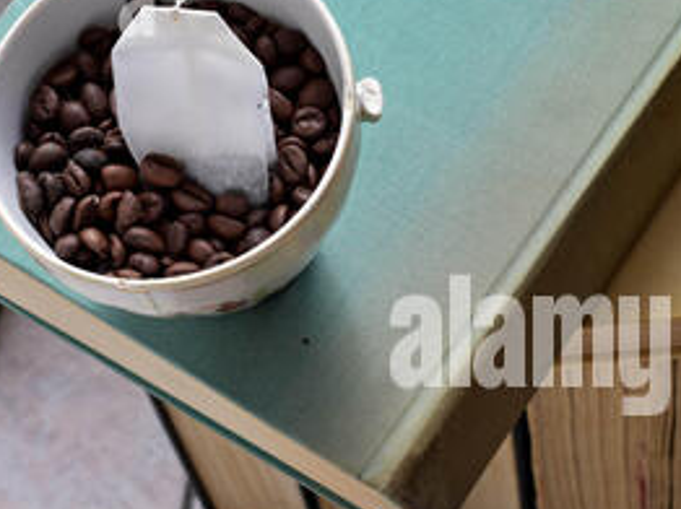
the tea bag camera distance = 20.7in
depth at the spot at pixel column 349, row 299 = 22.3in
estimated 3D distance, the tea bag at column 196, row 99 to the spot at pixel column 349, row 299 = 2.8in
